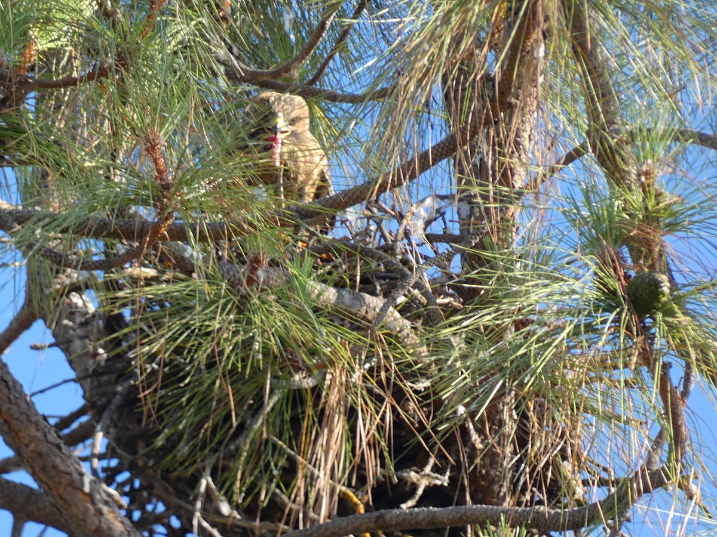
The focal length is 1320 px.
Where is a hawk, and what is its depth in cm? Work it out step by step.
Pixel: (290, 147)
Opposite edges: (268, 92), (309, 200)
Size in the image = sqrt((309 - 268)^2 + (200 - 92)^2) = 116 px
Actual size ≈ 28.9 cm
Depth = focal length * actual size / size in the image = 1320 * 28.9 / 116 = 328.9 cm
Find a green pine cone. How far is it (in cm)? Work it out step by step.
Pixel: (648, 291)
Opposite edges: (634, 308), (663, 274)
Size in the image = sqrt((663 - 634)^2 + (308 - 274)^2) = 45 px
Actual size ≈ 7.8 cm
Depth = focal length * actual size / size in the image = 1320 * 7.8 / 45 = 228.8 cm
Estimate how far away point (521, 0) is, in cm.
229.7
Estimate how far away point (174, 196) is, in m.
2.440
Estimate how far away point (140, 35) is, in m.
2.655
